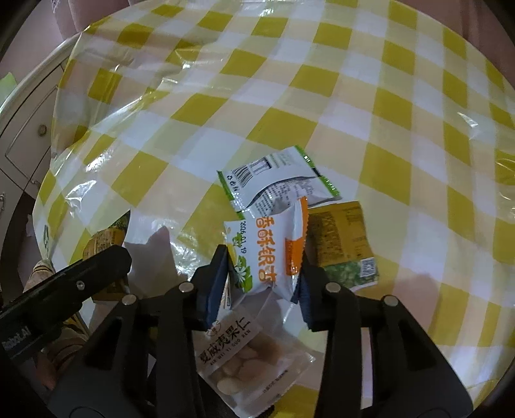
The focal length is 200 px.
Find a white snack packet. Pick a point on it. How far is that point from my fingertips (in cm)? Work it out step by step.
Where the fingertips would meet: at (261, 256), depth ≈ 12.9 cm
White snack packet: at (261, 187), depth ≈ 13.4 cm
Ahead = object depth - fingertip depth = 13.4 - 12.9 = 0.5 cm
Right of the fingertips ≈ 0.0 cm
Down from the fingertips ≈ -4.6 cm
Straight-line distance = √(ahead² + right² + down²) = √(0.5² + 0.0² + (-4.6)²) = 4.6 cm
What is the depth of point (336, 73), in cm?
21.7
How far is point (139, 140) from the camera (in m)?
0.201
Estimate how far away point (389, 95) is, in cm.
19.4
